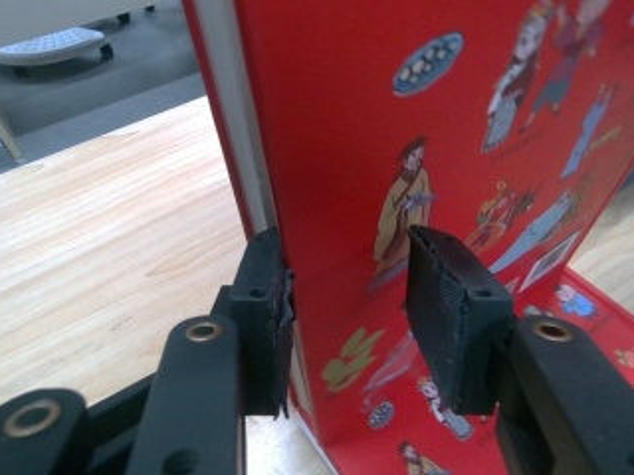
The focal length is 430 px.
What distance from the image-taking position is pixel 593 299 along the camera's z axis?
0.27m

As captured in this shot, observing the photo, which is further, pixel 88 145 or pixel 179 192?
pixel 88 145

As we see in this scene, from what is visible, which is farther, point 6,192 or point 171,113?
point 171,113

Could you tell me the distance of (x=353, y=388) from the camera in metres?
0.18

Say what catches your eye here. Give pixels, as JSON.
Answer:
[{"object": "red book", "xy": [480, 119]}]

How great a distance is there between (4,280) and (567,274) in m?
0.38

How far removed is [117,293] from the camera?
28.0 cm

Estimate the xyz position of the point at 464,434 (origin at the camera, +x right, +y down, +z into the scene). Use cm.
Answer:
(6.9, 9.3, 20.3)

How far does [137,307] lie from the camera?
27.3 cm

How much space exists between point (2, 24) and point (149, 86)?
525 millimetres

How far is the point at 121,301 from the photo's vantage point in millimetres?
276

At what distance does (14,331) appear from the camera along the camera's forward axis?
262mm

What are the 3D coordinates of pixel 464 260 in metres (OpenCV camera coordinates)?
(0.028, 0.004, 0.082)

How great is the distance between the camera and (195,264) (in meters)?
0.29

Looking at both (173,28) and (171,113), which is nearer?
(171,113)

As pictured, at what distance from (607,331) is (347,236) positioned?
0.760 feet

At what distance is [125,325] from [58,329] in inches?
1.67

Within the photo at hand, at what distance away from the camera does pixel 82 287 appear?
28.3 cm
